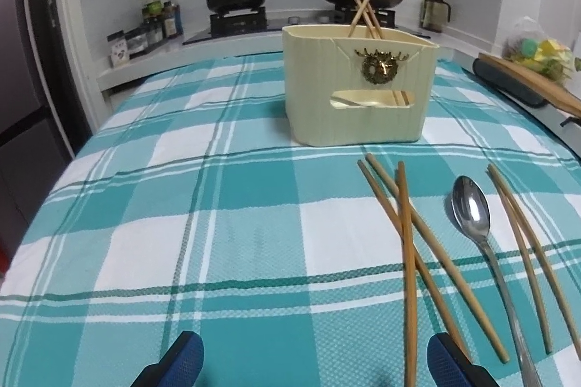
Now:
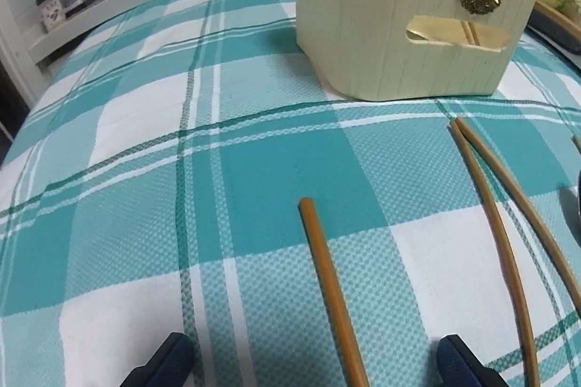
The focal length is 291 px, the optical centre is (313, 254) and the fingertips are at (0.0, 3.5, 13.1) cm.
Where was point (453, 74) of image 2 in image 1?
[374, 128]
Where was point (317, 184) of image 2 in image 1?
[269, 185]
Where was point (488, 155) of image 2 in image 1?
[383, 173]
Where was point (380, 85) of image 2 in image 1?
[321, 137]
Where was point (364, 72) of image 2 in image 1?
[309, 128]
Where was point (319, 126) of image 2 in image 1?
[280, 159]
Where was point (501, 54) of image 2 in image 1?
[411, 110]
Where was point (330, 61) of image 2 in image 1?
[294, 123]
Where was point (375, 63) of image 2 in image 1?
[315, 122]
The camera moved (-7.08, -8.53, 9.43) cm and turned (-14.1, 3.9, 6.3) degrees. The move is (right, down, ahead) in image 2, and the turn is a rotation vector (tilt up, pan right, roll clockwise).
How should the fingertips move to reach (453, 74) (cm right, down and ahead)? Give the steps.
In image 1: (374, 128)
Lens distortion: too large to triangulate
Depth ≈ 15.8 cm
Right of the camera ≈ 9.9 cm
Down from the camera ≈ -12.7 cm
From the fingertips = (right, down, depth) − fingertips = (9.9, -12.7, 15.8) − (0.0, 3.5, 13.1) = (9.9, -16.2, 2.7) cm
Is that point where the fingertips would close? no
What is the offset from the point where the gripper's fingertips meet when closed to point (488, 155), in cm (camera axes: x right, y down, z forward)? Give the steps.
In image 1: (383, 173)
Lens distortion: too large to triangulate
Depth ≈ 14.8 cm
Right of the camera ≈ 10.8 cm
Down from the camera ≈ -6.1 cm
From the fingertips = (right, down, depth) − fingertips = (10.8, -6.1, 14.8) − (0.0, 3.5, 13.1) = (10.8, -9.6, 1.7) cm
Is that point where the fingertips would close? no
